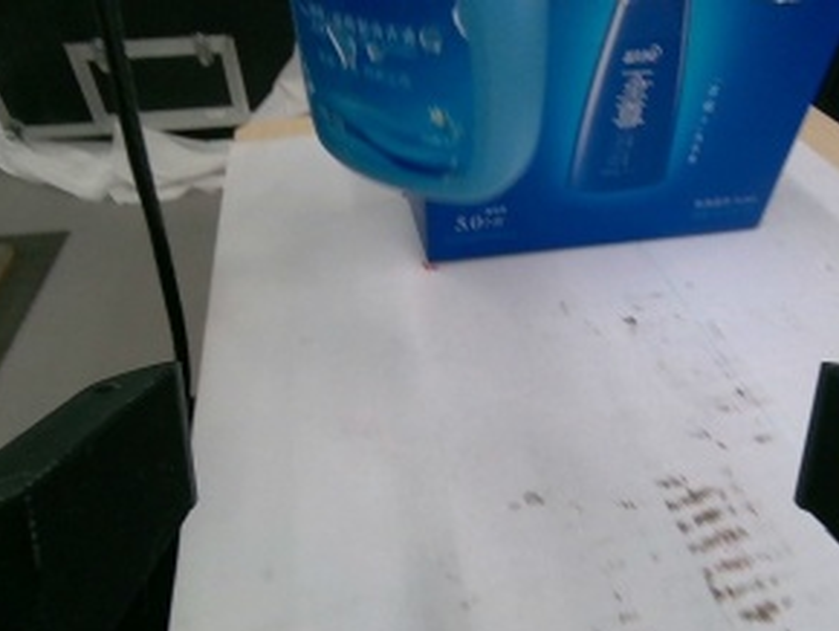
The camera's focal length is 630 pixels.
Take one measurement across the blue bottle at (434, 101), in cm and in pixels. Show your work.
True size ~ 7.1 cm
Edge pixels: (311, 101), (542, 101)
Apparent size = 542 - 311 = 231 px
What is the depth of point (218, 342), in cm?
37.7
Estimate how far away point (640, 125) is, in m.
0.382
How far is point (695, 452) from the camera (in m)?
0.313
